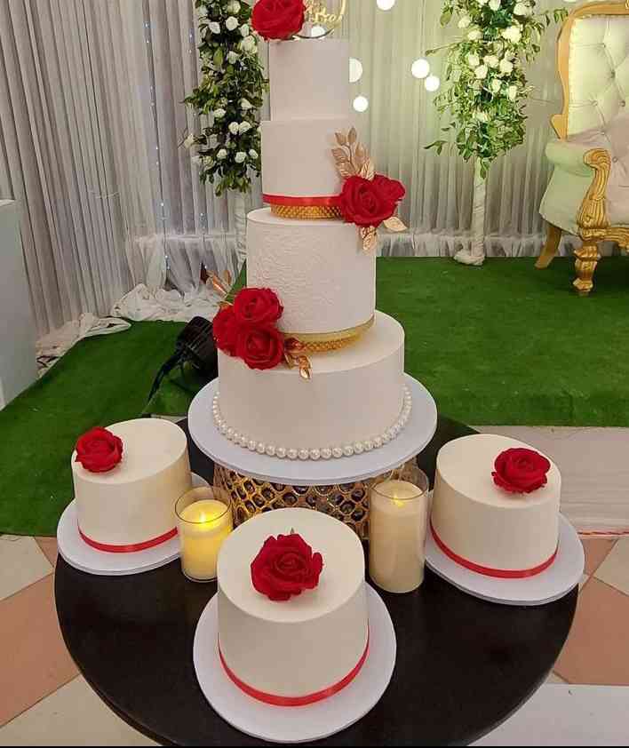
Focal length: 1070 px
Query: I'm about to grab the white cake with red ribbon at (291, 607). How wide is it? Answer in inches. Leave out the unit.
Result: 7.2
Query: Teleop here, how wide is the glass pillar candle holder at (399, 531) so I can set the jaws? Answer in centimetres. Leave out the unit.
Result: 7.9
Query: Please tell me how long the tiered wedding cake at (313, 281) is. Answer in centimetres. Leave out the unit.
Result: 60.7
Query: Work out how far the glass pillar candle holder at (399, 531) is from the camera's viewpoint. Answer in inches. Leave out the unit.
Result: 59.4
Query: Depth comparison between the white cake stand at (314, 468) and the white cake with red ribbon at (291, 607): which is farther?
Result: white cake stand
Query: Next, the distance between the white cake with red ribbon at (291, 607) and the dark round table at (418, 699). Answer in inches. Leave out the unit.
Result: 8.3
